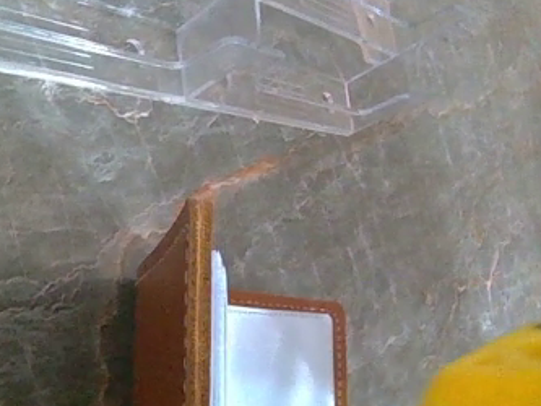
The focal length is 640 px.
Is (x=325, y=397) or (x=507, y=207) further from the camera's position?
(x=507, y=207)

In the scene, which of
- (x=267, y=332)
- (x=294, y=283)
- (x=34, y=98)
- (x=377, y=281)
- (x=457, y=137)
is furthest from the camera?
(x=457, y=137)

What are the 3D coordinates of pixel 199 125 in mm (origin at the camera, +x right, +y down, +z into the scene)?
(-22, -23, 193)

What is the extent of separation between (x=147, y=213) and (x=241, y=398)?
2.18 inches

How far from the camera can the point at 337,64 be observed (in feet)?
0.88

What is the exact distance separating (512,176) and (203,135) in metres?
0.30

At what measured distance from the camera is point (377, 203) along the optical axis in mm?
277

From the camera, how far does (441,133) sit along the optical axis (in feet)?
1.14

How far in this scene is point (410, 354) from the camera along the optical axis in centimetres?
27.8

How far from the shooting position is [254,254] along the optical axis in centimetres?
20.3

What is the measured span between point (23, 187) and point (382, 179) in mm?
178

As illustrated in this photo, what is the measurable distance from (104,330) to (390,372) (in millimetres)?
148

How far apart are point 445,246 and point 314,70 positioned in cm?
12.7

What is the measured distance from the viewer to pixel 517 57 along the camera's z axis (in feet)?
1.61

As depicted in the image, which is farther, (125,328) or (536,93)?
(536,93)

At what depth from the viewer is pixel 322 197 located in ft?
0.80

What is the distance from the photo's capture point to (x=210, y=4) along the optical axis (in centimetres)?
20.6

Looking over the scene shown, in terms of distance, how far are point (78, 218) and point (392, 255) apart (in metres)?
0.16

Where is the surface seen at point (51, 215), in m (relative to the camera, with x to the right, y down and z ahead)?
(-0.051, 0.003, 0.144)

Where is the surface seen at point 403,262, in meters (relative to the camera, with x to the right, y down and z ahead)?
(0.058, 0.026, 0.287)

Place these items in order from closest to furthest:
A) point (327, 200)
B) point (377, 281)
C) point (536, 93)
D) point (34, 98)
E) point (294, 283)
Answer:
point (34, 98), point (294, 283), point (327, 200), point (377, 281), point (536, 93)

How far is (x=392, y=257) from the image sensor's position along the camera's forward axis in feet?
0.92

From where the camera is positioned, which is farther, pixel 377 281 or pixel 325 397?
pixel 377 281
